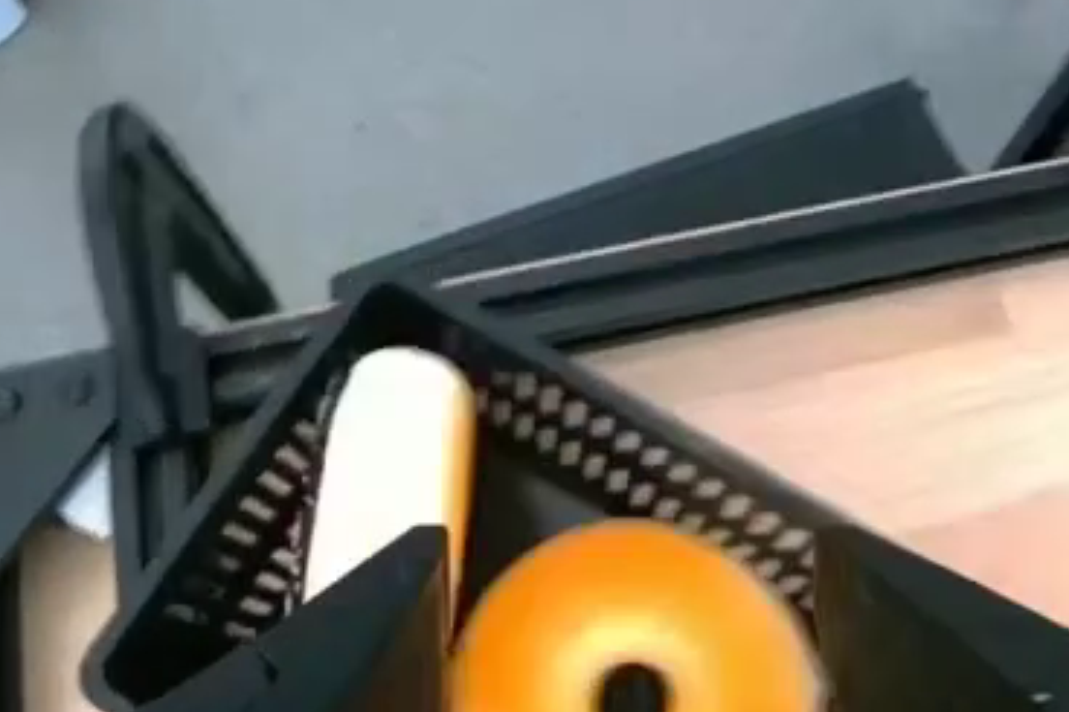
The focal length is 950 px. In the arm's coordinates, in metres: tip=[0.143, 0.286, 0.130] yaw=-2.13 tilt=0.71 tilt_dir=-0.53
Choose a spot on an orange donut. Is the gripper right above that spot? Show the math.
Orange donut: pixel (620, 704)
Where the gripper would land: (604, 649)
Gap right in the picture ≈ 0.003 m
Gap up in the picture ≈ -0.012 m
Picture right, in the arm's axes = (cos(yaw), sin(yaw)) = (cos(-2.13), sin(-2.13)) = (-0.531, -0.848)
Picture up, in the arm's axes = (-sin(yaw), cos(yaw)) = (0.848, -0.531)
Move = gap right * picture right + gap up * picture up = 0.003 * (-0.531, -0.848) + (-0.012) * (0.848, -0.531) = (-0.012, 0.004) m
Goal = tip + move = (0.143, 0.286) + (-0.012, 0.004) = (0.131, 0.290) m
Distance to move = sqrt((-0.012)^2 + 0.004^2) = 0.013 m
Lined up (within 0.02 m)? 0.013 < 0.02, so yes
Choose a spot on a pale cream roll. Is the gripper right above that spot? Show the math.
Pale cream roll: pixel (390, 454)
Where the gripper would land: (604, 649)
Gap right in the picture ≈ -0.040 m
Gap up in the picture ≈ 0.029 m
Picture right, in the arm's axes = (cos(yaw), sin(yaw)) = (cos(-2.13), sin(-2.13)) = (-0.531, -0.848)
Picture up, in the arm's axes = (-sin(yaw), cos(yaw)) = (0.848, -0.531)
Move = gap right * picture right + gap up * picture up = -0.040 * (-0.531, -0.848) + 0.029 * (0.848, -0.531) = (0.046, 0.019) m
Goal = tip + move = (0.143, 0.286) + (0.046, 0.019) = (0.189, 0.305) m
Distance to move = sqrt(0.046^2 + 0.019^2) = 0.050 m
Lined up (within 0.02 m)? 0.050 >= 0.02, so no
